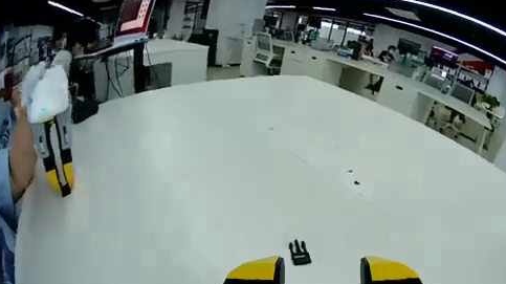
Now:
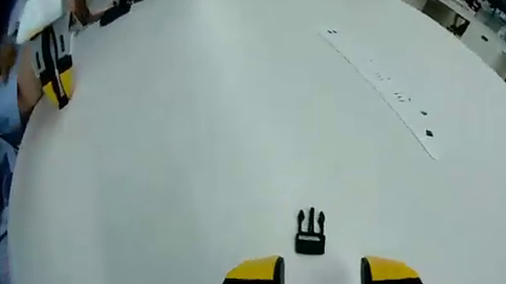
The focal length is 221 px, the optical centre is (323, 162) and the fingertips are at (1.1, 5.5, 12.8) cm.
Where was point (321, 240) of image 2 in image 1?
[307, 257]
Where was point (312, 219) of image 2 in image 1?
[298, 246]
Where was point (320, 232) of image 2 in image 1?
[305, 252]
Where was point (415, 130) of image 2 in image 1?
[348, 185]
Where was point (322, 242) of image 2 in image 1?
[308, 258]
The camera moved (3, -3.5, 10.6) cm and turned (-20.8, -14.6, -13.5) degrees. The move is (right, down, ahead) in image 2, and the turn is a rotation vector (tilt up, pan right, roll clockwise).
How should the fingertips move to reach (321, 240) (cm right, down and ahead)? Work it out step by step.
Match in image 1: (307, 257)
Lens distortion: too large to triangulate
Depth by eye ≈ 13.8 cm
Right of the camera ≈ -0.2 cm
Down from the camera ≈ 5.1 cm
From the fingertips = (right, down, depth) − fingertips = (-0.2, 5.1, 13.8) − (1.1, 5.5, 12.8) = (-1.3, -0.4, 1.0) cm
Would the fingertips close on that exact spot? maybe
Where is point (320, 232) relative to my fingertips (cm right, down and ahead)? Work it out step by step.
Match in image 1: (305, 252)
Lens distortion: too large to triangulate
Depth by eye ≈ 14.4 cm
Right of the camera = (x − centre x) × depth / focal length = (320 − 323) × 14.4 / 221 = -0.2 cm
Down from the camera = (y − centre y) × depth / focal length = (232 − 162) × 14.4 / 221 = 4.6 cm
From the fingertips = (right, down, depth) − fingertips = (-0.2, 4.6, 14.4) − (1.1, 5.5, 12.8) = (-1.3, -0.9, 1.6) cm
Would the fingertips close on that exact spot? no
